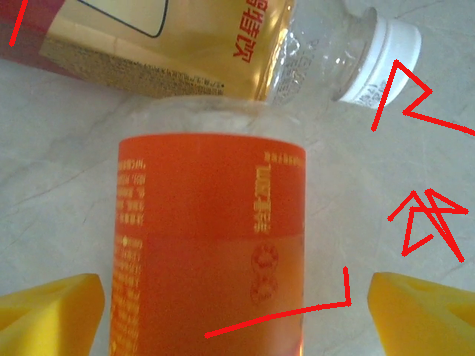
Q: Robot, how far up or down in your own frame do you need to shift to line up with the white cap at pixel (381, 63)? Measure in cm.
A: 6.5 cm up
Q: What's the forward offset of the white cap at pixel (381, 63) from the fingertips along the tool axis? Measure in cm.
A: 3.2 cm
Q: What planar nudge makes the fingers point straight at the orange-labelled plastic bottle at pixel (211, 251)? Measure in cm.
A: 0.6 cm left / 2.8 cm up
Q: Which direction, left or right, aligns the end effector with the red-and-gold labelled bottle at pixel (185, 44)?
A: left
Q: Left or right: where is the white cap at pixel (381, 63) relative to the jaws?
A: right
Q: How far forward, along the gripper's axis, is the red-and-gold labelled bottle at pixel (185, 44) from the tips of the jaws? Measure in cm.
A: 2.2 cm
